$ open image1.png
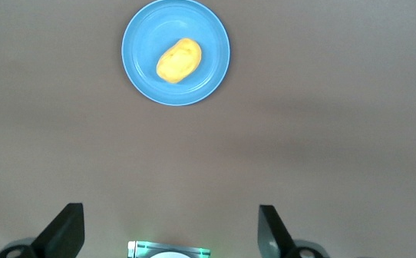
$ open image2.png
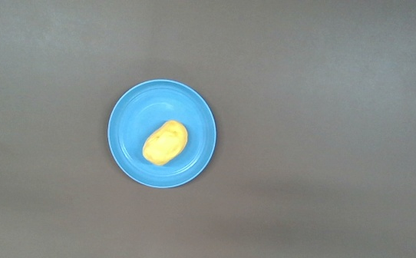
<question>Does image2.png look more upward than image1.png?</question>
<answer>yes</answer>
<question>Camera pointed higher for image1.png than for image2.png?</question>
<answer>no</answer>
